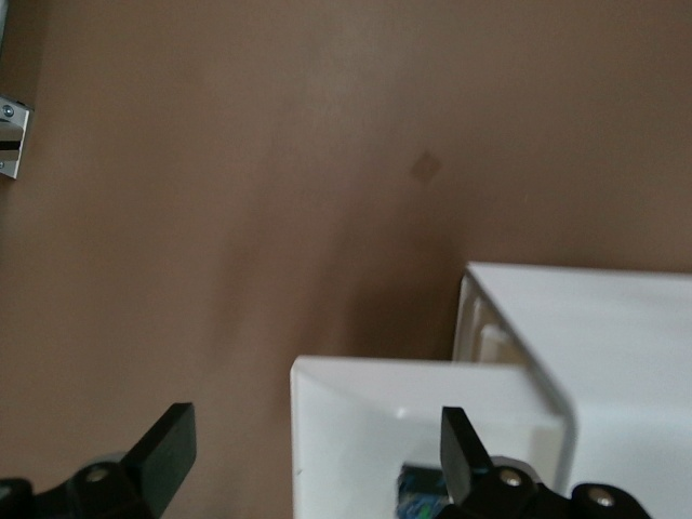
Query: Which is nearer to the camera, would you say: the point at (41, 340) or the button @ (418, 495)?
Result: The button @ (418, 495)
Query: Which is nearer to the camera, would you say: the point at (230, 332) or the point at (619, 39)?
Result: The point at (619, 39)
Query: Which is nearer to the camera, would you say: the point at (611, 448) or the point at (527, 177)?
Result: The point at (611, 448)
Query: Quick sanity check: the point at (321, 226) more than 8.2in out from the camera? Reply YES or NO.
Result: YES
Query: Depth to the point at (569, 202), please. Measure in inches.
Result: 17.9in
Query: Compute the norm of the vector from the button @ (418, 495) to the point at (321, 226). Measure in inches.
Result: 11.2in
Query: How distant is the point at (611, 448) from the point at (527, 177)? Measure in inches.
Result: 11.6in
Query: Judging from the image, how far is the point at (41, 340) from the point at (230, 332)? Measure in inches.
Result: 9.9in
